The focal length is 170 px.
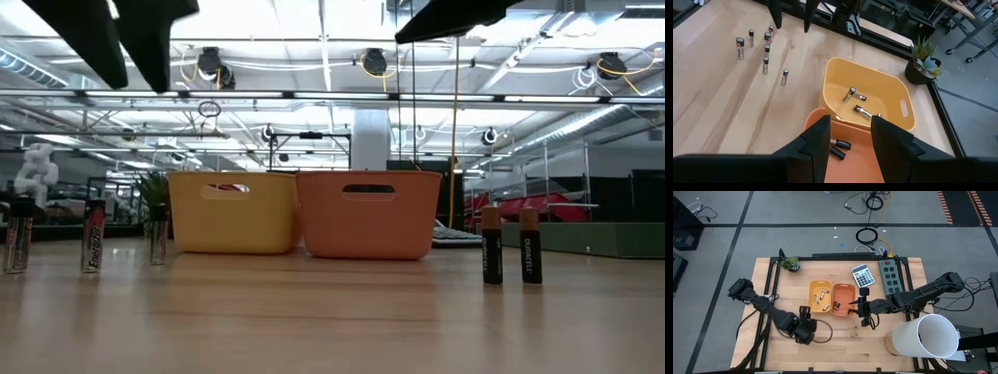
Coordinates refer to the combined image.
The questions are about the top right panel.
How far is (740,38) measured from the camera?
1.058ft

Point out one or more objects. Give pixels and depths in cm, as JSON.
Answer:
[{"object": "orange tray", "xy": [850, 152], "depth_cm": 32.0}]

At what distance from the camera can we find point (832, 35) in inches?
21.38

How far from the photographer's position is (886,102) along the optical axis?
0.425 meters

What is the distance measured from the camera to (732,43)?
37.1 cm

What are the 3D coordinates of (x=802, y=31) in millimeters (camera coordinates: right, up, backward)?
(-103, 186, -496)

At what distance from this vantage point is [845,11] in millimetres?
522

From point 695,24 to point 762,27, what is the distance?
0.139 metres

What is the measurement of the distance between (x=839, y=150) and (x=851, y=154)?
1.27 inches

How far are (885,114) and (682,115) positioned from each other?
15.68 inches

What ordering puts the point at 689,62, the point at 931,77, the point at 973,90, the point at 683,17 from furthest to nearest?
the point at 973,90
the point at 931,77
the point at 683,17
the point at 689,62

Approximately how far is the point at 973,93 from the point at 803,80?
121.96 inches

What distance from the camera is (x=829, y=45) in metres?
0.506

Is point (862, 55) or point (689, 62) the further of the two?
point (862, 55)

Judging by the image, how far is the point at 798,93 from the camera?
14.18 inches

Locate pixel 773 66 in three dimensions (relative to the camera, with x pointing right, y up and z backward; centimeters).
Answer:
(-14.5, 6.1, -37.7)

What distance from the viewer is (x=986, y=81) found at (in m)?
3.038

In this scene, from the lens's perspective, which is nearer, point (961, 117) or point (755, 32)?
point (755, 32)
